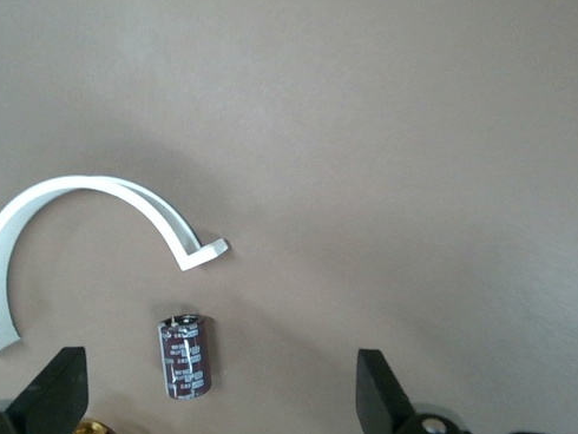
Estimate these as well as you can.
**Question:** How wide is the small dark cylindrical capacitor from the gripper's point of view?
**Answer:** 0.028 m

**Question:** How far away from the viewer does the small dark cylindrical capacitor sit?
**Answer:** 0.285 m

**Question:** Tell me the actual length of the small dark cylindrical capacitor.
**Answer:** 0.052 m

**Question:** How far away does the white curved plastic clip sit from the point where this was shot?
**Answer:** 0.314 m

